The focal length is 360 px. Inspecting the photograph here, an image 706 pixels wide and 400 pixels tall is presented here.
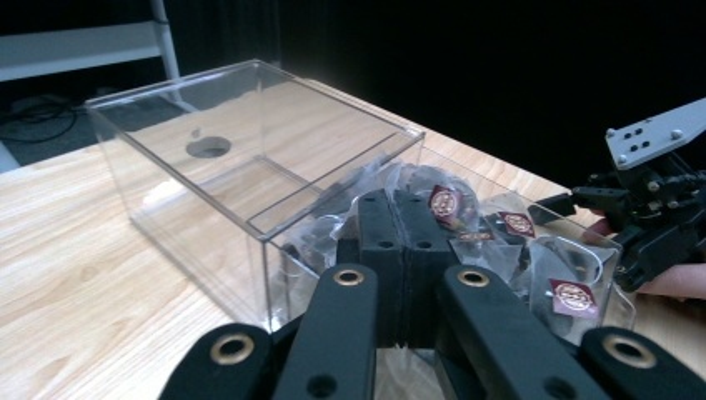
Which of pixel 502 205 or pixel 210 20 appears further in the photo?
pixel 210 20

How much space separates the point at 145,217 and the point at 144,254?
3.3 cm

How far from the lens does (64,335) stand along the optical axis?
23.3 centimetres

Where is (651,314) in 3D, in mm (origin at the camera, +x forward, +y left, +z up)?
(298, -251, -96)

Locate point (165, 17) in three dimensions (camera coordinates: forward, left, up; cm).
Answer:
(149.0, 77.4, 75.8)

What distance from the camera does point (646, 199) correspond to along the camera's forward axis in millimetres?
267

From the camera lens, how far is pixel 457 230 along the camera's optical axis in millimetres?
220

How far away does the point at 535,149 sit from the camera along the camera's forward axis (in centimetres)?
81.6

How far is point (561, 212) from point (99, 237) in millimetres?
419

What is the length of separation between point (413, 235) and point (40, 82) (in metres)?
2.086

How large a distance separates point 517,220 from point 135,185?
263 mm

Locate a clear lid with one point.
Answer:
[252,125]

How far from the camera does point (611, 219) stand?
1.025 feet

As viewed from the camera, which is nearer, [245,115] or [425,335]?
[425,335]

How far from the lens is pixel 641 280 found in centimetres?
25.6

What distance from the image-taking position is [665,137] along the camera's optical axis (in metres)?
0.243

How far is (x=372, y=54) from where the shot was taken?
43.22 inches

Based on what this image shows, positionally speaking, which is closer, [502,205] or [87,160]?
[502,205]
